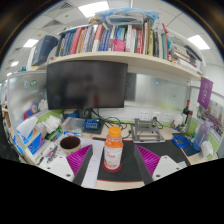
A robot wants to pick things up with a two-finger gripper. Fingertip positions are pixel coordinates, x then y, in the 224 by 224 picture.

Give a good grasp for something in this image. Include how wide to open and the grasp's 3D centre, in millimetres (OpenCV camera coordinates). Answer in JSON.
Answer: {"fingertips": [[101, 140], [123, 132]], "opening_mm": 89, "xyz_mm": [3, 83, 281]}

